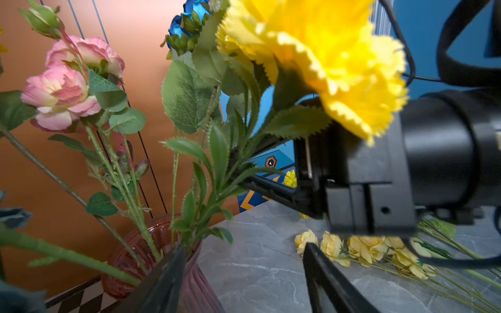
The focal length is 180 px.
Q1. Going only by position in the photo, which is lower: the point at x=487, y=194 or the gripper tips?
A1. the gripper tips

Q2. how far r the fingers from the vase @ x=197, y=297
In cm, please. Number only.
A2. 16.8

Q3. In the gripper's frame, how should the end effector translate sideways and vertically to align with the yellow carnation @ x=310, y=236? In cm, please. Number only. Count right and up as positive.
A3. (+14.2, -23.4)

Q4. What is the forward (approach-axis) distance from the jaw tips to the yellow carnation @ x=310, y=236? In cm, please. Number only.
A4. 20.1

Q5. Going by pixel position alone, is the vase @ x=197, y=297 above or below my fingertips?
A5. below

